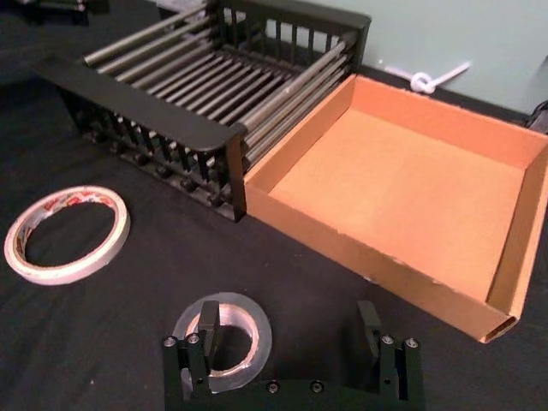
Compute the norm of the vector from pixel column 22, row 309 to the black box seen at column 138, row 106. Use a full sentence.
The real-world distance between pixel column 22, row 309 and the black box seen at column 138, row 106 is approximately 166 mm.
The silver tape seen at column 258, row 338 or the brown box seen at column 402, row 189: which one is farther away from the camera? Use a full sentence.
When the silver tape seen at column 258, row 338 and the brown box seen at column 402, row 189 are compared by camera distance, the farther is the brown box.
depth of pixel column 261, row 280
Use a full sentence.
From the viewpoint of this photo, pixel column 261, row 280 is 250 mm away.
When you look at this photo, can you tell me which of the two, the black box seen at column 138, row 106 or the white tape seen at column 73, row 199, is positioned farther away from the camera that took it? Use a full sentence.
Measured from the camera, the farther of the black box seen at column 138, row 106 and the white tape seen at column 73, row 199 is the white tape.
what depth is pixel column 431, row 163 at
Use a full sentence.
In camera coordinates, pixel column 431, row 163 has a depth of 331 mm.
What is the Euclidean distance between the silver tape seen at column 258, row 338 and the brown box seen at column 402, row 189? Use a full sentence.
The direct distance between the silver tape seen at column 258, row 338 and the brown box seen at column 402, row 189 works out to 192 mm.
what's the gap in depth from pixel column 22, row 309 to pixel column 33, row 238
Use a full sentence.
Pixel column 33, row 238 is farther from the camera than pixel column 22, row 309 by 40 mm.
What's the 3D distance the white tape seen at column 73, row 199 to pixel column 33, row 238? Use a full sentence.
The distance separating the white tape seen at column 73, row 199 and pixel column 33, row 238 is roughly 44 mm.
